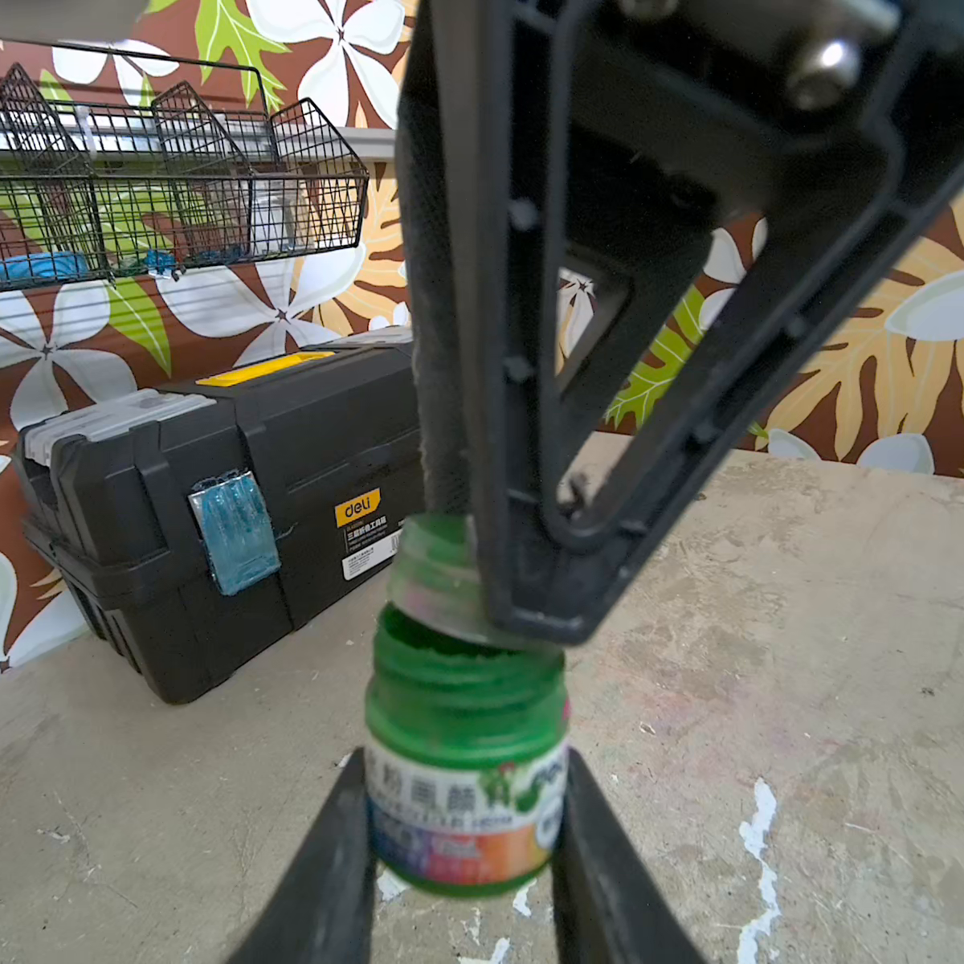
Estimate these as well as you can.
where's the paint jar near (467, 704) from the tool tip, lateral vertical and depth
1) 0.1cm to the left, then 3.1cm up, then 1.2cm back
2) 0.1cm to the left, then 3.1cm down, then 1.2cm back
1
